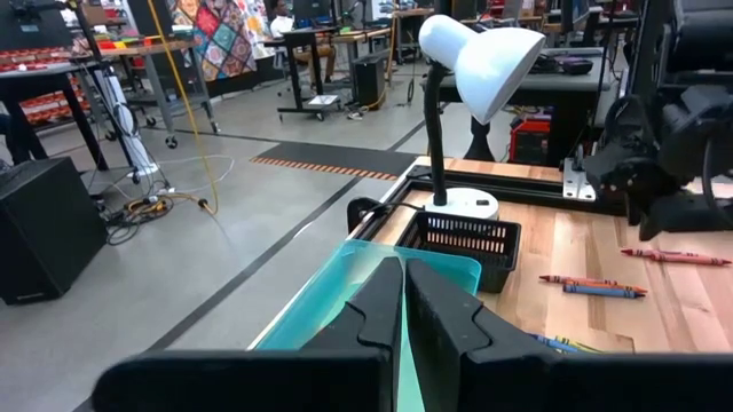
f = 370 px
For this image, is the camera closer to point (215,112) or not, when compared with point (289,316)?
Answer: No
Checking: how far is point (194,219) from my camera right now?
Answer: 2.57m
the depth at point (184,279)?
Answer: 1.99m
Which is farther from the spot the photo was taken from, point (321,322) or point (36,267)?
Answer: Point (36,267)
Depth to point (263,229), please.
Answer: 2.38m
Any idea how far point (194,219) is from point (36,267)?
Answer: 0.90m
